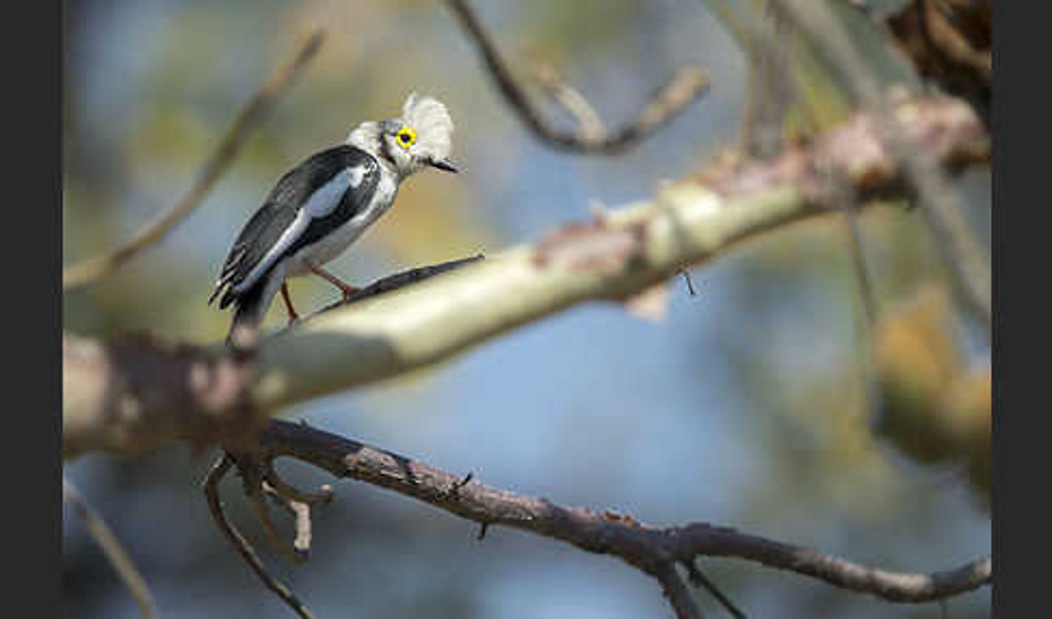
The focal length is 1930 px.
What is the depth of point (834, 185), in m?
0.781
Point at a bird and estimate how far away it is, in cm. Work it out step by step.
Position in the image: (330, 208)
Edge pixels: (219, 306), (442, 104)
Apparent size = √((442 − 219)² + (306 − 104)²) = 301 px
Real size ≈ 18.0 cm
Depth = focal length × real size / apparent size = 1930 × 18.0 / 301 = 115.4 cm
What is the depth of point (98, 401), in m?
0.736
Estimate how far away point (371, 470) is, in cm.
103.3
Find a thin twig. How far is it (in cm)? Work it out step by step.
Position in the image: (605, 524)
Edge pixels: (260, 446), (988, 583)
Apparent size = √((988 − 260)² + (583 − 446)²) = 741 px
Real size ≈ 40.7 cm
Depth = focal length × real size / apparent size = 1930 × 40.7 / 741 = 106.0 cm
